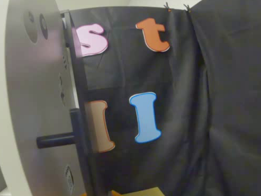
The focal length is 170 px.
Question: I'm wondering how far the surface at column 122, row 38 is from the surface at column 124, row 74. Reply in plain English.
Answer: A straight line from the surface at column 124, row 74 to the surface at column 122, row 38 would be 23.7 centimeters long.

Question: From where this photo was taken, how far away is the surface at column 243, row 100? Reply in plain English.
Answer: The z-distance from the camera to the surface at column 243, row 100 is 72.8 centimeters.

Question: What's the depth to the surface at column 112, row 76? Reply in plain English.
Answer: The depth of the surface at column 112, row 76 is 87.2 centimeters.

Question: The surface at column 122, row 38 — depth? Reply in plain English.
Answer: Relative to the camera, the surface at column 122, row 38 sits at a depth of 90.8 centimeters.

